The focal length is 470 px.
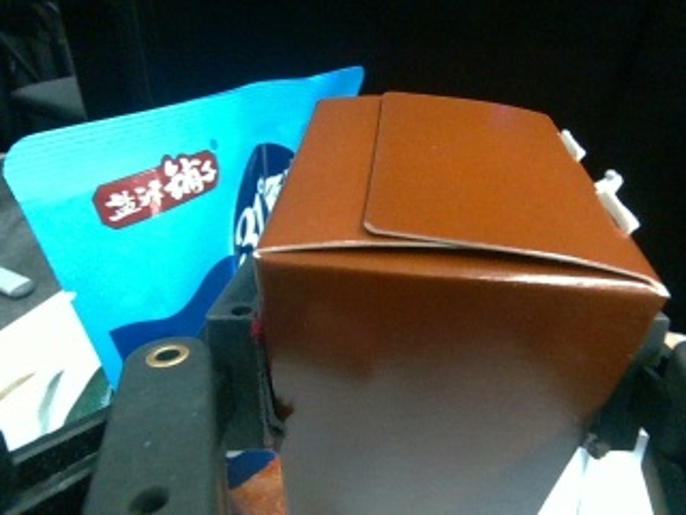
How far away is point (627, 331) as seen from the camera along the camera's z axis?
6.3 cm

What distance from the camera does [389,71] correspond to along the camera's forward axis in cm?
101.4

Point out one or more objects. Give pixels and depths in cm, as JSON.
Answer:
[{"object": "carton", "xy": [453, 312], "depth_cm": 6.3}, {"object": "blue pouch", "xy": [163, 226], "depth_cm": 14.1}]

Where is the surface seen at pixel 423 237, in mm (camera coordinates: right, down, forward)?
(11, -3, 62)

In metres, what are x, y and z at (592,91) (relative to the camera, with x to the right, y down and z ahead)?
(0.487, -0.324, 0.875)

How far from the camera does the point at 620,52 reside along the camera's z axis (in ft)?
2.708

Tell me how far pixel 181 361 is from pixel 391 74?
3.404ft

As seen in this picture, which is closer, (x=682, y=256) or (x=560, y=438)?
(x=560, y=438)

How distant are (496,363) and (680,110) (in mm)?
1019

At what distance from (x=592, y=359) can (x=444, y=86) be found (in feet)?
3.304

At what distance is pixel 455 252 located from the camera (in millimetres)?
63

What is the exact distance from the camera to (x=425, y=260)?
0.201 feet

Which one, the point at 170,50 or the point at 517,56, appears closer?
the point at 517,56

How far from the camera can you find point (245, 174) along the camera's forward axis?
0.175m

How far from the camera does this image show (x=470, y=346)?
0.067 metres

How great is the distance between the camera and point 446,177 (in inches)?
3.03

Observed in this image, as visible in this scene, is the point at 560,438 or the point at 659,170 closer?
the point at 560,438

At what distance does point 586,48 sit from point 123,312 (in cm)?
97.0
